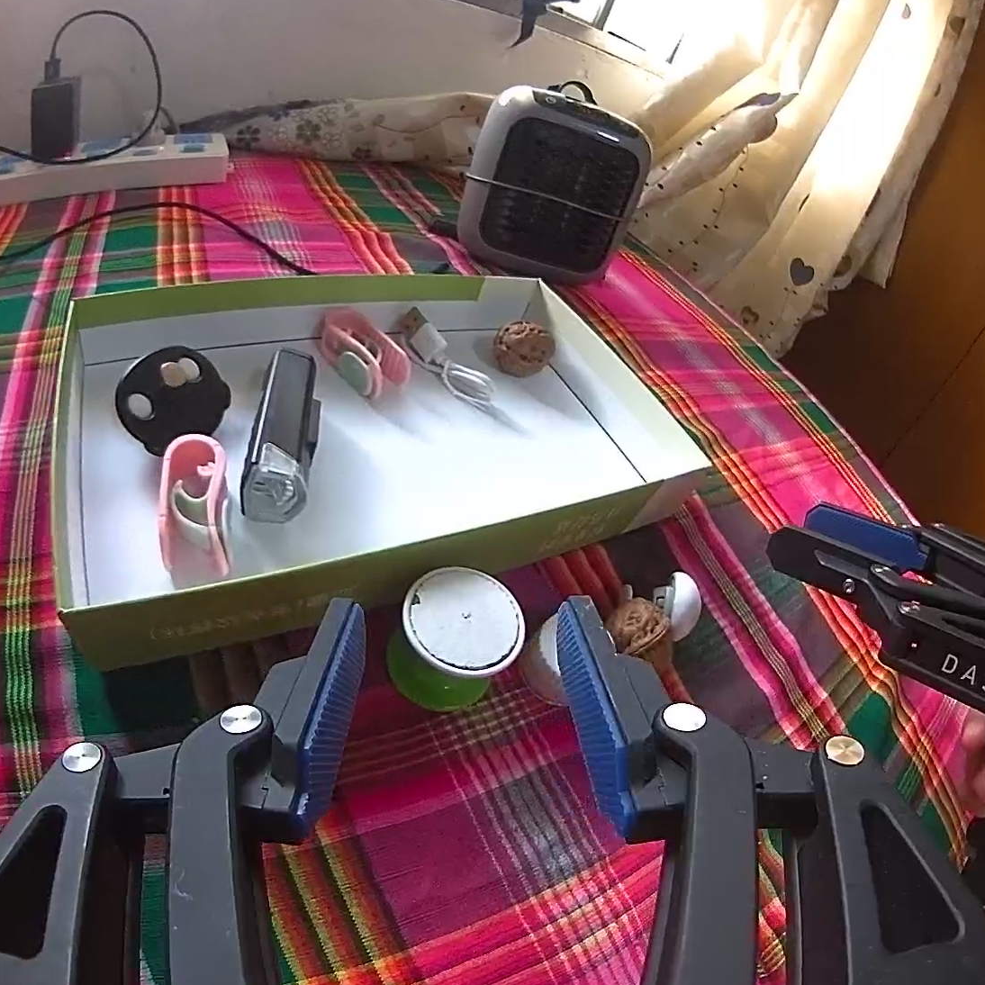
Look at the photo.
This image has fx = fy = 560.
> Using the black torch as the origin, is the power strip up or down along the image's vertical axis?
up
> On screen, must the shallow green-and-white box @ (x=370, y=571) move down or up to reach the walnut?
up
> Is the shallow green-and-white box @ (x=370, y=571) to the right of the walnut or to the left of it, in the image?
left
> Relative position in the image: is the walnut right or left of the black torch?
right
